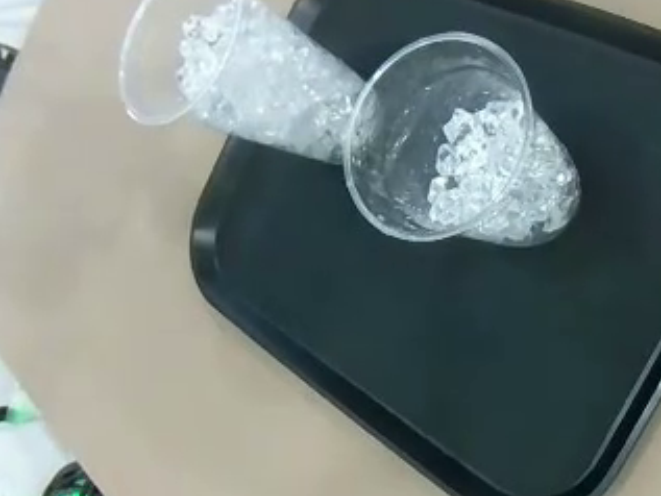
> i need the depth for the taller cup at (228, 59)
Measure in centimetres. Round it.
36 centimeters
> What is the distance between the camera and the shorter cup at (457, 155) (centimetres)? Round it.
35 centimeters
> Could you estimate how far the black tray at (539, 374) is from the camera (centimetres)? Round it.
37 centimeters
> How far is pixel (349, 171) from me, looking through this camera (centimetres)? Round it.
33 centimeters
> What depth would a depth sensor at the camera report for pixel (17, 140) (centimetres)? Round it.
76 centimeters
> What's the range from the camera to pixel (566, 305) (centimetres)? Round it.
36 centimeters
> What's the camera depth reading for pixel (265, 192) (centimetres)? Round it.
51 centimeters
